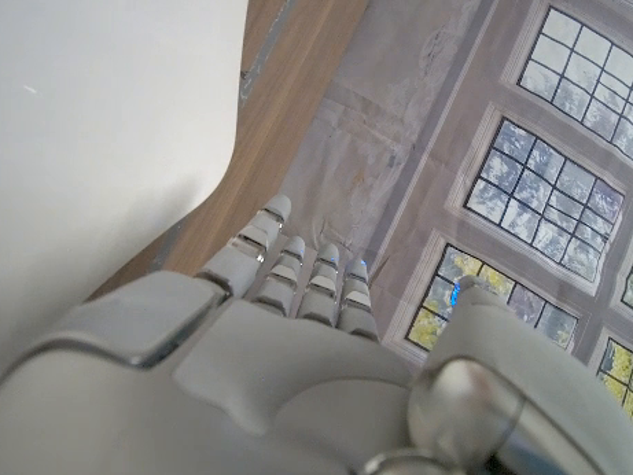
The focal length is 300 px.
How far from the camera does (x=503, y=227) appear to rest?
510 mm

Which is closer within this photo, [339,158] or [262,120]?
[262,120]

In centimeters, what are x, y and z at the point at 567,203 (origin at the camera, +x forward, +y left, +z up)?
(52.1, -45.2, 5.6)

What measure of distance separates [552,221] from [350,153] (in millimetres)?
376

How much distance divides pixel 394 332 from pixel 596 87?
56.6cm

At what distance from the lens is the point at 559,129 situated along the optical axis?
20.85 inches

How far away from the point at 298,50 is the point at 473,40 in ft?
1.31

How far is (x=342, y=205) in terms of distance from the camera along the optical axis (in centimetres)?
52.2

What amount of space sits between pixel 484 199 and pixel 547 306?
0.674 ft

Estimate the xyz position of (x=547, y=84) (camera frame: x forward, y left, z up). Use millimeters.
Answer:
(538, -422, 258)

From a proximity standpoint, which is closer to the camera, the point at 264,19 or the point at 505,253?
the point at 264,19

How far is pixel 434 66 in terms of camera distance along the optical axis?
1.802 ft

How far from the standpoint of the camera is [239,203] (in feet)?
1.23

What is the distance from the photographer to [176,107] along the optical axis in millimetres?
165

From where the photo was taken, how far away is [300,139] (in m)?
0.52

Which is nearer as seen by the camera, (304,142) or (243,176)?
(243,176)

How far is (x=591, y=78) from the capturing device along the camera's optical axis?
543 millimetres

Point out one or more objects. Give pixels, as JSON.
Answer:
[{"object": "printed window backdrop", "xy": [551, 140]}, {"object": "dish", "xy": [43, 153]}]
